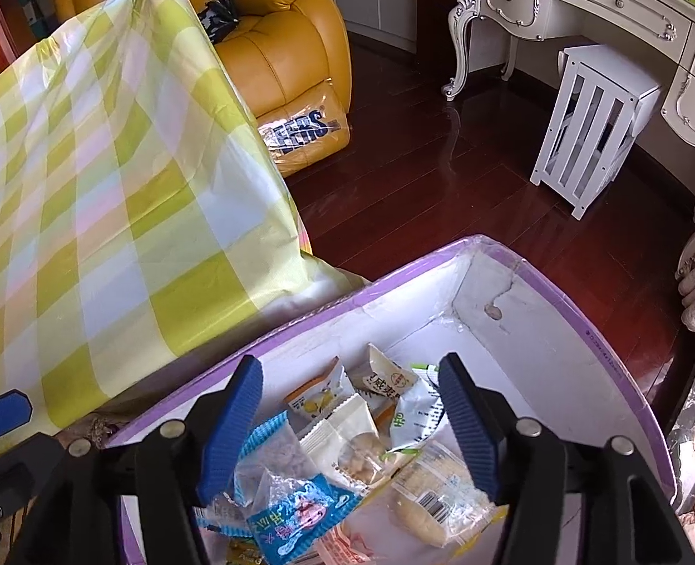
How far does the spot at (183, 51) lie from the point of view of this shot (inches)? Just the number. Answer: 7.6
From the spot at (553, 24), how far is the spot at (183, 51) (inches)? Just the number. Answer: 45.9
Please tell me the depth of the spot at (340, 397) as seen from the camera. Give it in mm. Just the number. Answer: 237
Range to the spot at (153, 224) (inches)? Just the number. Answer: 8.5
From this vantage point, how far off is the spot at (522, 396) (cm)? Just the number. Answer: 26.2
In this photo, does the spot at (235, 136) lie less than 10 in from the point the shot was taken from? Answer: Yes.
